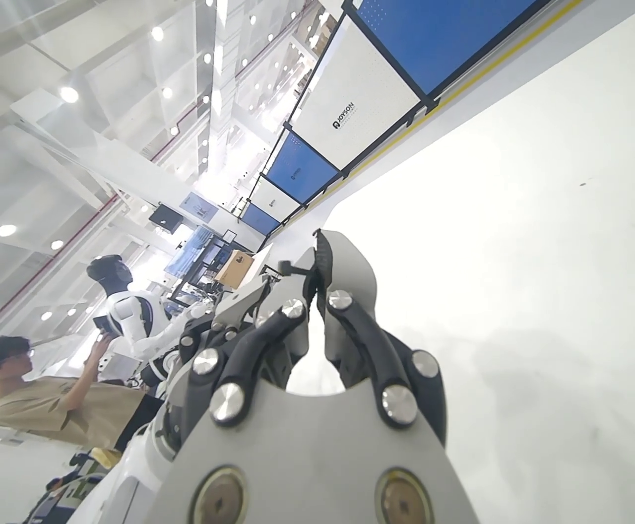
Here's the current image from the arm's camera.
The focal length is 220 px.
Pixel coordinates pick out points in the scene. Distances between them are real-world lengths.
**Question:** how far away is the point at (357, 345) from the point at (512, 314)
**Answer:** Somewhere around 17 cm.

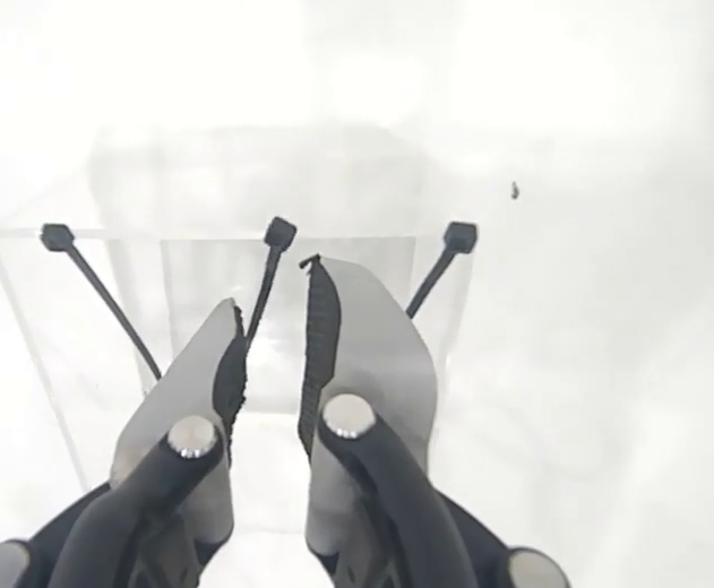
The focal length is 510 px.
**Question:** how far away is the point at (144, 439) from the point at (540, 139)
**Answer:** Somewhere around 11 cm.

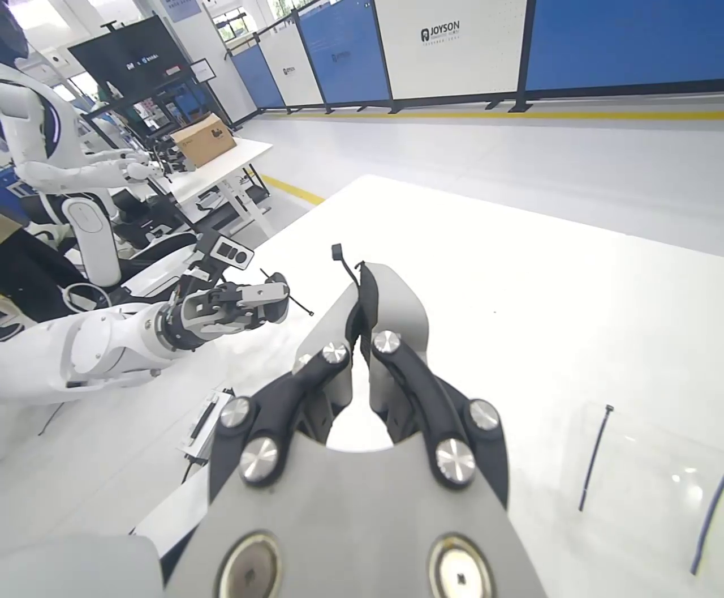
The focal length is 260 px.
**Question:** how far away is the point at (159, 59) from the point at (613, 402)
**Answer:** Somewhere around 399 cm.

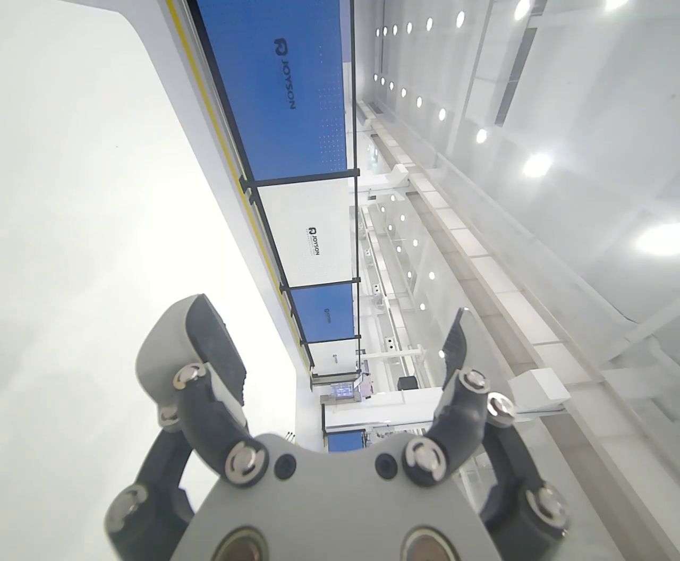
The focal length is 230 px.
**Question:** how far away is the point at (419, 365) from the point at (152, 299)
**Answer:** Somewhere around 501 cm.

